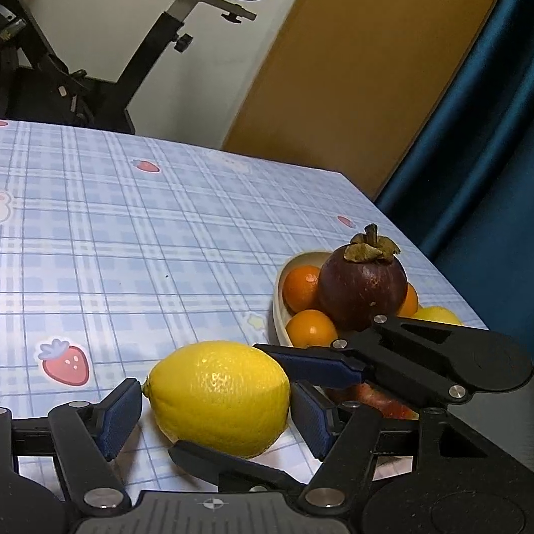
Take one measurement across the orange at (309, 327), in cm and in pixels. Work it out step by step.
Physical size ≈ 2.9 cm
Opposite edges: (286, 329), (334, 326)
Apparent size = √((334 − 286)² + (329 − 326)²) = 48 px
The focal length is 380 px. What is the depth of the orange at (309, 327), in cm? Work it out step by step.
Distance from the camera = focal length × physical size ÷ apparent size = 380 × 2.9 ÷ 48 = 23.0 cm
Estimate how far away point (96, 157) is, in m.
0.34
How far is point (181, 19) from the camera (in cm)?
74.9
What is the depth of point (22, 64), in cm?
86.4
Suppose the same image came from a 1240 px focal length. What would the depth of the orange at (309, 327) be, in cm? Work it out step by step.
Distance from the camera = focal length × physical size ÷ apparent size = 1240 × 2.9 ÷ 48 = 74.9 cm
